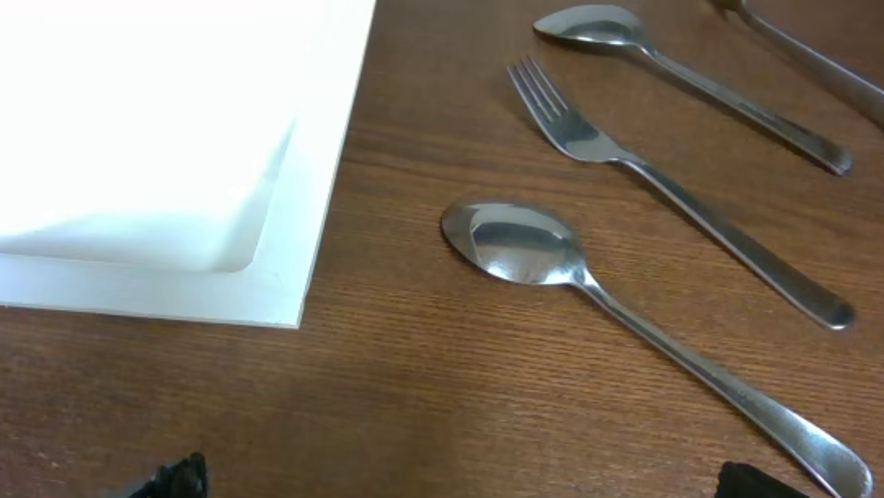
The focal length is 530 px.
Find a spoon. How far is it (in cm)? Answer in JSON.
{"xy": [511, 237], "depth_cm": 23.0}
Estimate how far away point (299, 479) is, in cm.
17.9
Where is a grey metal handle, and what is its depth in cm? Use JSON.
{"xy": [829, 459], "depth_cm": 19.5}
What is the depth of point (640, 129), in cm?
27.8
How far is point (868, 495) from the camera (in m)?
0.190
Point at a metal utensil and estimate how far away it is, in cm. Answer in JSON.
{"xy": [579, 139], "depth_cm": 26.9}
